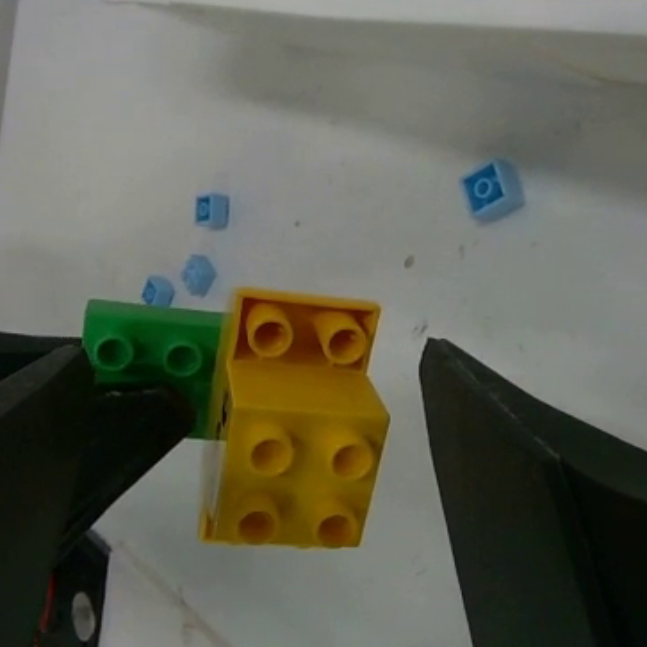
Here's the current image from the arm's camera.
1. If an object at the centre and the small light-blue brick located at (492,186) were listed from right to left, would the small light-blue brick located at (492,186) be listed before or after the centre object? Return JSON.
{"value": "before"}
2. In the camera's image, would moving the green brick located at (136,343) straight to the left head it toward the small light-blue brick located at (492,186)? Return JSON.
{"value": "no"}
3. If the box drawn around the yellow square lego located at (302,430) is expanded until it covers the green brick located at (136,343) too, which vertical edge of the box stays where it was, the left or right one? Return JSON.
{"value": "right"}
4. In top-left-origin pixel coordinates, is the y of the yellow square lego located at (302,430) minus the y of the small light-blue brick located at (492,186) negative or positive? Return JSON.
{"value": "positive"}
